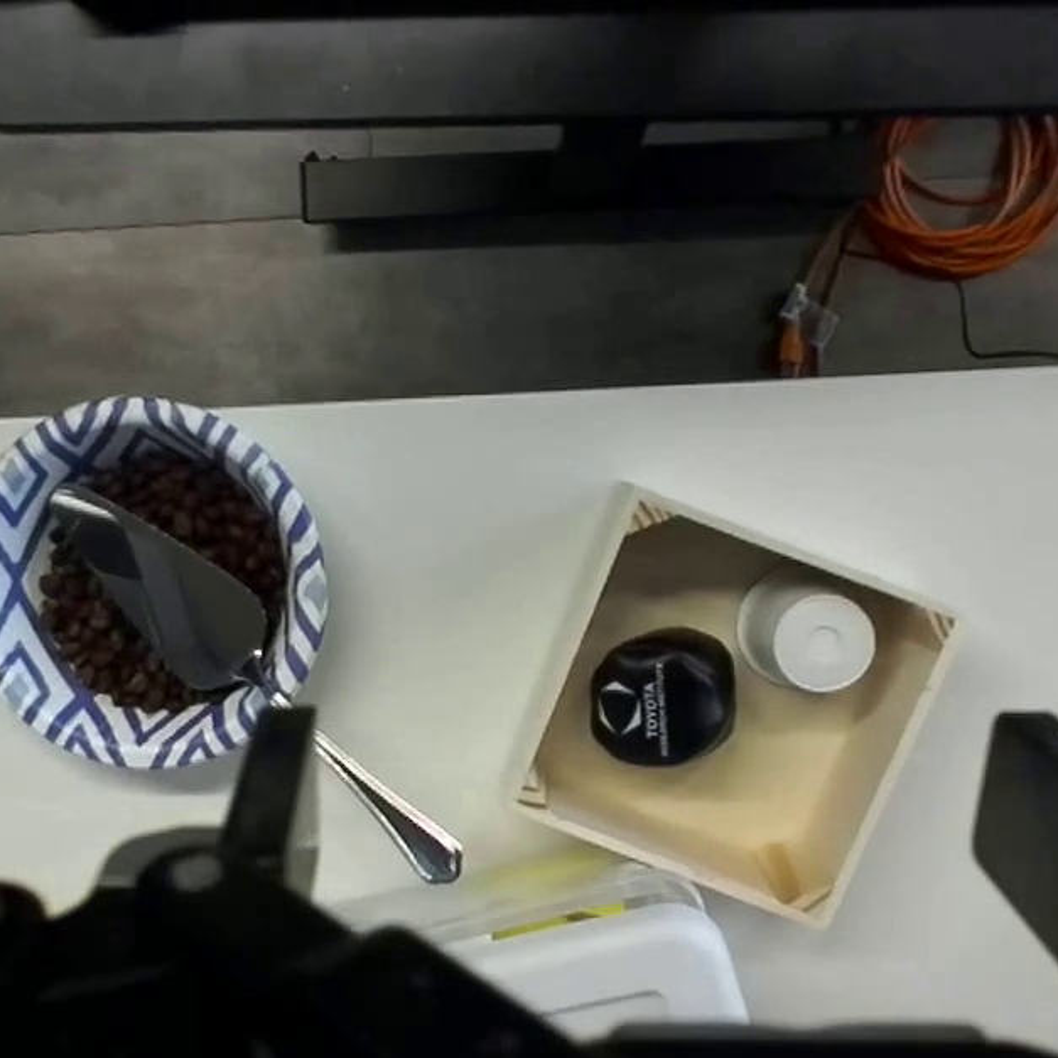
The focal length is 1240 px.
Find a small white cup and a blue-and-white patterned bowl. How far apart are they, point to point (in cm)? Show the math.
Small white cup: pixel (805, 635), depth ≈ 46.6 cm
Blue-and-white patterned bowl: pixel (115, 427), depth ≈ 49.4 cm
Gap in the image plane ≈ 27.9 cm
Depth gap = 49.4 − 46.6 = 2.8 cm
Straight-line distance = √(gap in the image plane² + depth gap²) = √(27.9² + 2.8²) = 28.0 cm
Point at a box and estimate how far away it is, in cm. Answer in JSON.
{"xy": [753, 820], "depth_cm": 52.5}
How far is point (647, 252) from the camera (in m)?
1.35
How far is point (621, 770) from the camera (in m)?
0.53
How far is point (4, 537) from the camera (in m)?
0.51
